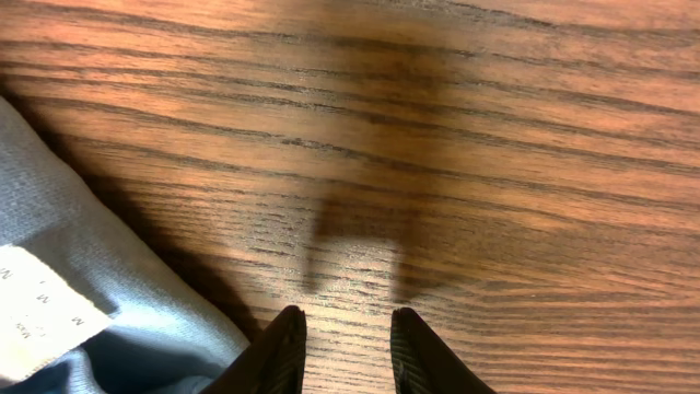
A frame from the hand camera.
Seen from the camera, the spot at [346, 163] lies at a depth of 4 in.
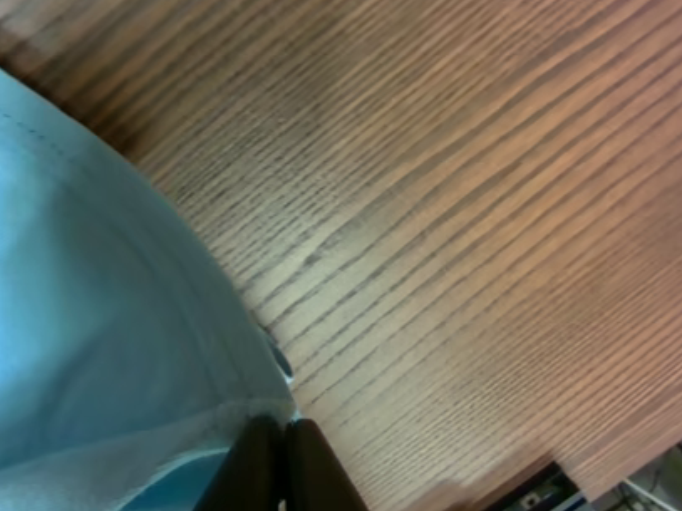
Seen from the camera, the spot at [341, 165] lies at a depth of 7 in.
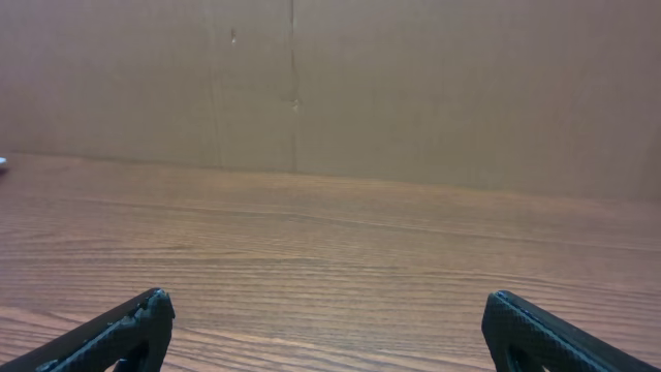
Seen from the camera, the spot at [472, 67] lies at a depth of 21 in.
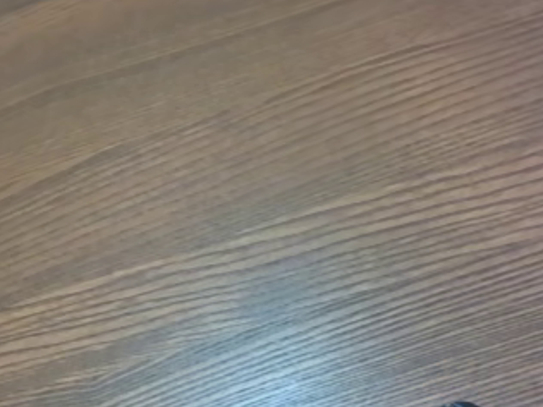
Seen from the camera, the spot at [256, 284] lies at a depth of 15 in.
